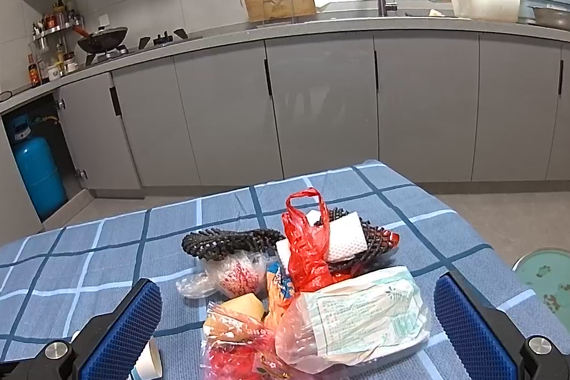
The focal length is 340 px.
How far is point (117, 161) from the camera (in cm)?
165.5
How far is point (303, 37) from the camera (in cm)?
120.6
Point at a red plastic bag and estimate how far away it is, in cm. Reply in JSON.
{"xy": [308, 243], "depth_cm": 37.4}
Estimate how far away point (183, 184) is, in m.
1.646
